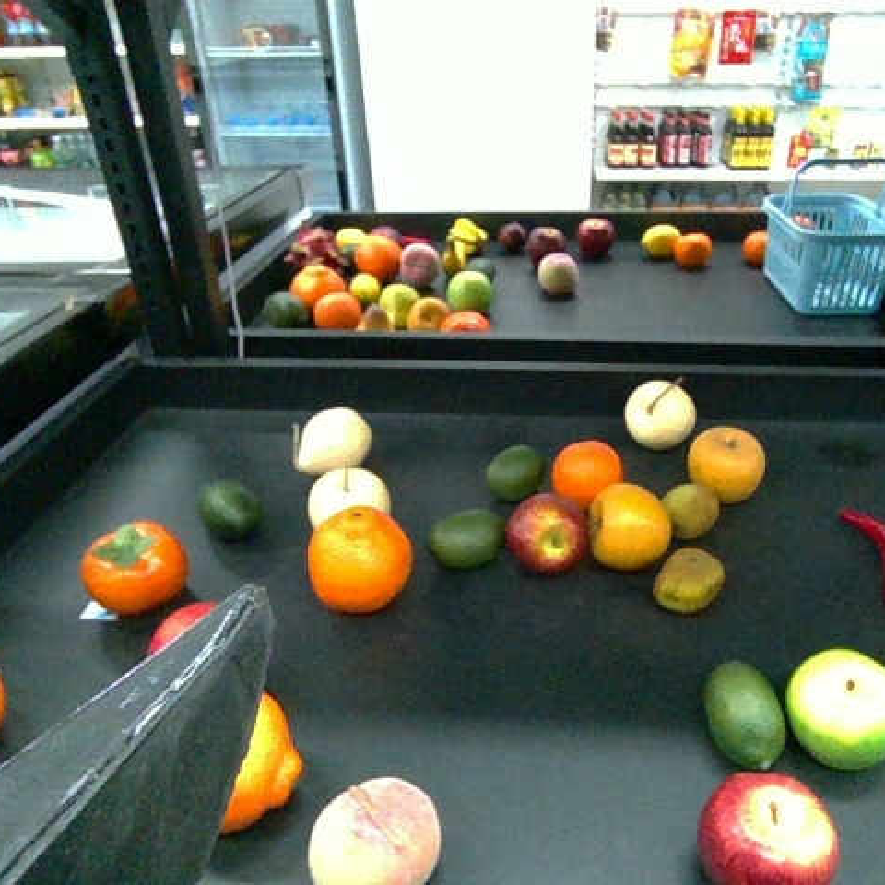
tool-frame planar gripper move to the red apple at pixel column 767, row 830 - right by 6 inches, down by 14 inches
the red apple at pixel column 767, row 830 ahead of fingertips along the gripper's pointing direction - 8 inches
